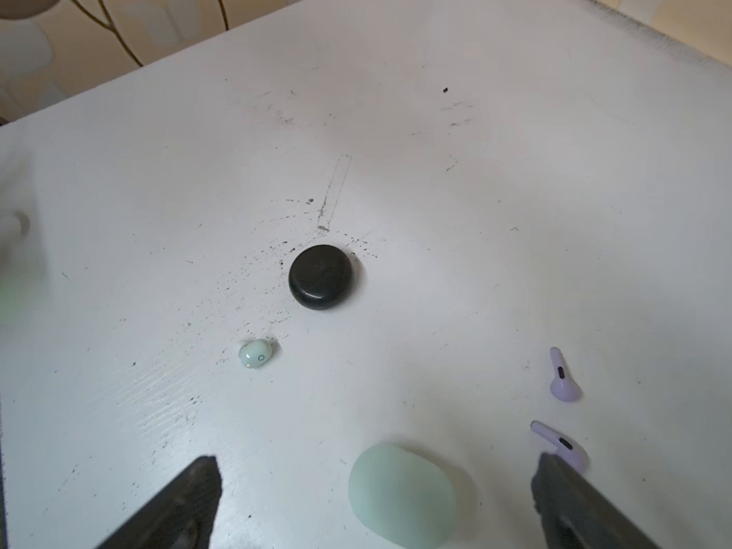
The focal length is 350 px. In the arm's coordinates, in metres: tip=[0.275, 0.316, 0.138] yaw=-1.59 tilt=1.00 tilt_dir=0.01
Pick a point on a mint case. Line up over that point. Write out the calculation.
Mint case: pixel (400, 495)
Where the gripper would land: (383, 485)
Offset right in the picture ~ 0.010 m
Offset up in the picture ~ -0.005 m
Picture right, in the arm's axes = (cos(yaw), sin(yaw)) = (cos(-1.59), sin(-1.59)) = (-0.019, -1.000)
Picture up, in the arm's axes = (-sin(yaw), cos(yaw)) = (1.000, -0.019)
Move = offset right * picture right + offset up * picture up = 0.010 * (-0.019, -1.000) + (-0.005) * (1.000, -0.019) = (-0.005, -0.010) m
Target = tip + move = (0.275, 0.316) + (-0.005, -0.010) = (0.270, 0.306) m
Distance to move = sqrt((-0.005)**2 + (-0.010)**2) = 0.011 m
Lined up before moving (within 0.02 m)? 0.011 < 0.02, so yes
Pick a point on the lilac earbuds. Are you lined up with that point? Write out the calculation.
Lilac earbuds: pixel (565, 378)
Where the gripper would land: (383, 485)
Offset right in the picture ~ 0.115 m
Offset up in the picture ~ 0.053 m
Picture right, in the arm's axes = (cos(yaw), sin(yaw)) = (cos(-1.59), sin(-1.59)) = (-0.019, -1.000)
Picture up, in the arm's axes = (-sin(yaw), cos(yaw)) = (1.000, -0.019)
Move = offset right * picture right + offset up * picture up = 0.115 * (-0.019, -1.000) + 0.053 * (1.000, -0.019) = (0.051, -0.116) m
Target = tip + move = (0.275, 0.316) + (0.051, -0.116) = (0.326, 0.200) m
Distance to move = sqrt(0.051**2 + (-0.116)**2) = 0.127 m
Lined up (within 0.02 m)? 0.127 >= 0.02, so no
